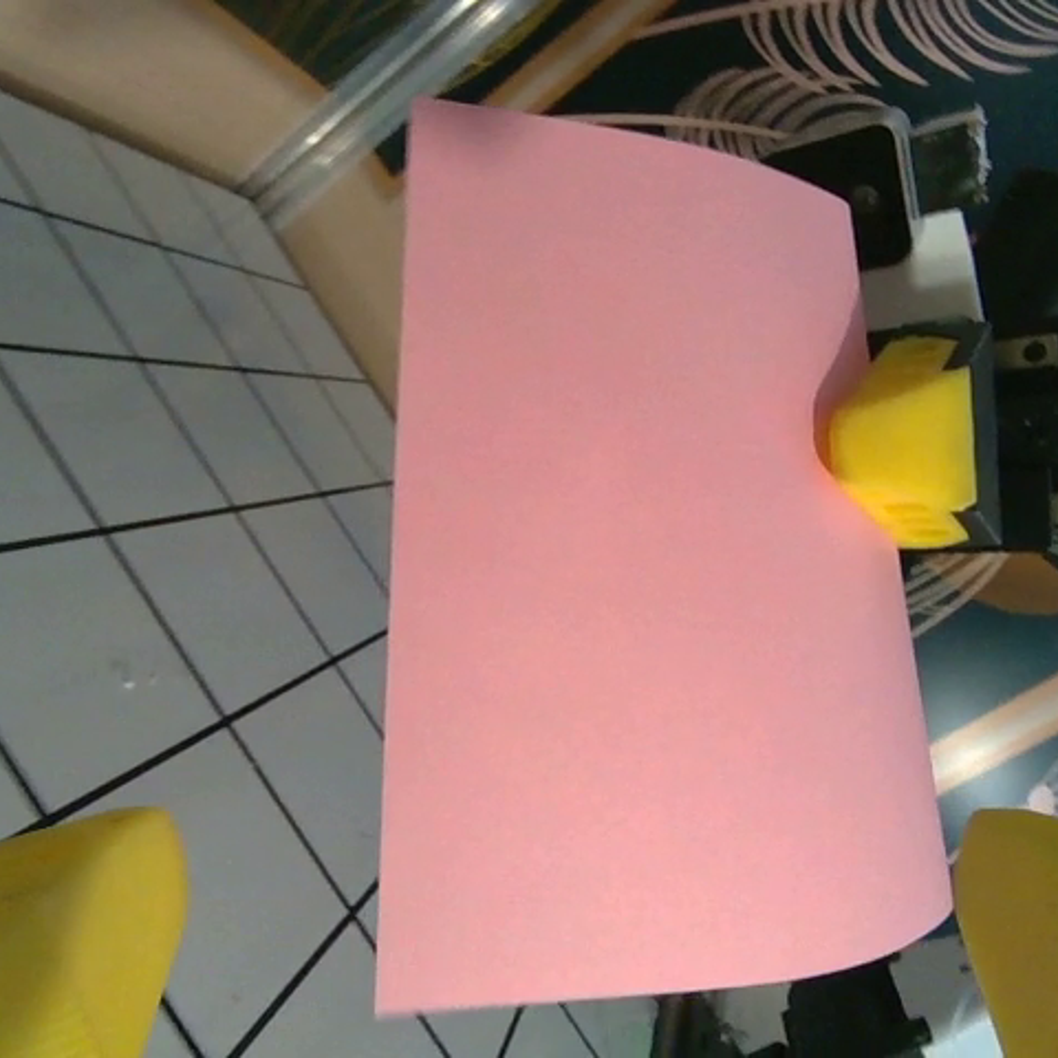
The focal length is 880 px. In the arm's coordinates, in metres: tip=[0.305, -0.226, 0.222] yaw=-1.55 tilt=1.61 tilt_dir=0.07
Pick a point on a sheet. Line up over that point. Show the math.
Sheet: at (624, 574)
Where the gripper would land: left of the picture
Offset right in the picture ≈ 0.011 m
Offset up in the picture ≈ 0.079 m
Picture right, in the arm's axes = (cos(yaw), sin(yaw)) = (cos(-1.55), sin(-1.55)) = (0.021, -1.000)
Picture up, in the arm's axes = (-sin(yaw), cos(yaw)) = (1.000, 0.021)
Move = offset right × picture right + offset up × picture up = 0.011 × (0.021, -1.000) + 0.079 × (1.000, 0.021) = (0.079, -0.009) m
Goal = tip + move = (0.305, -0.226) + (0.079, -0.009) = (0.384, -0.235) m
Length of the move = √(0.079² + (-0.009)²) = 0.080 m
Lined up before the move (within 0.02 m)? 0.080 ≥ 0.02, so no
